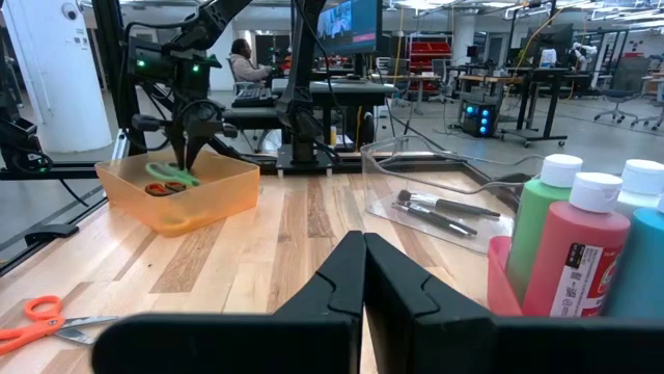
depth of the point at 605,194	0.23 metres
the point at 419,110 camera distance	4.73 metres
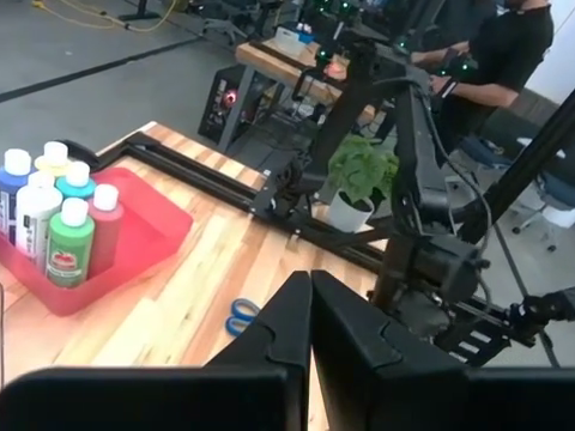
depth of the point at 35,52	3.11 metres
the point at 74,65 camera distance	3.19 metres
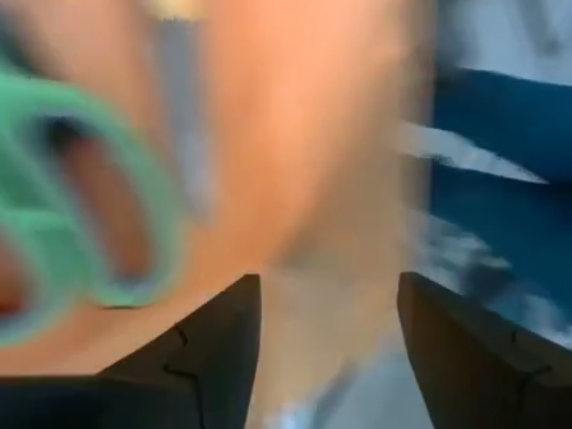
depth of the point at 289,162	0.19 metres
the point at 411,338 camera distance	0.10 metres
